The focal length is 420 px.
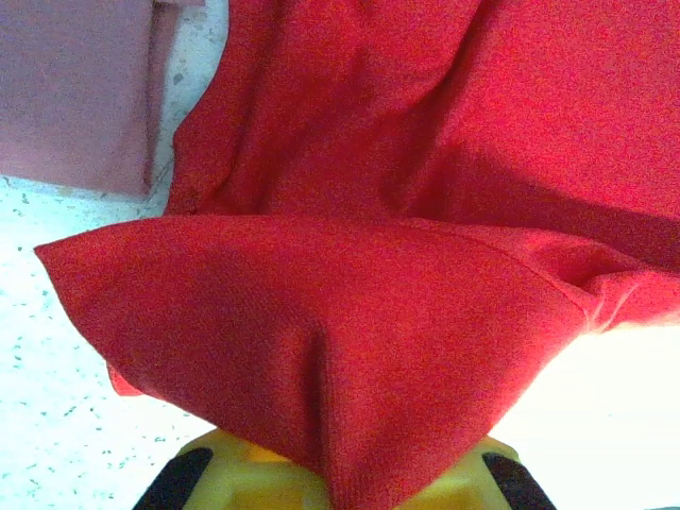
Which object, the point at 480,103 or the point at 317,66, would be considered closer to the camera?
the point at 317,66

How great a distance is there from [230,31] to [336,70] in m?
0.043

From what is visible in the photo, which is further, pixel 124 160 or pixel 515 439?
pixel 515 439

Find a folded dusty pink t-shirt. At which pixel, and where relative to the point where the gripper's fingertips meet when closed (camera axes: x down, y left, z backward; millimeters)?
(74,90), offset (-89, 90, -43)

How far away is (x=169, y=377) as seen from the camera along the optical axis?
94 millimetres

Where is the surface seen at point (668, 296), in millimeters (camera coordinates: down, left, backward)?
(23, -181, -225)

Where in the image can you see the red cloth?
(351, 351)

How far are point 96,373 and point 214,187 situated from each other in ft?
0.335

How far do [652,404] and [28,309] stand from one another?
405 mm

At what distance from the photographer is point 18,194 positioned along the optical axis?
0.155 metres

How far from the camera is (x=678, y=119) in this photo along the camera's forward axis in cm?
22.0

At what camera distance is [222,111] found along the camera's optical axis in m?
0.161

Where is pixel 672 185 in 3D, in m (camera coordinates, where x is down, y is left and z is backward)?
(-0.038, -0.185, -0.227)

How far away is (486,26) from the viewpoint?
175 mm

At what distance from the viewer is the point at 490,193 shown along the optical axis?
20.0cm

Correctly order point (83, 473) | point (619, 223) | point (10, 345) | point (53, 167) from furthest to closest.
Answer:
point (619, 223), point (83, 473), point (10, 345), point (53, 167)

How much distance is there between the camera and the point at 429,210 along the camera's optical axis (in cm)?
19.1

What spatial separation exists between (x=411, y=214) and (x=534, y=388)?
0.165m

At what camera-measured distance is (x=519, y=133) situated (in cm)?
19.9
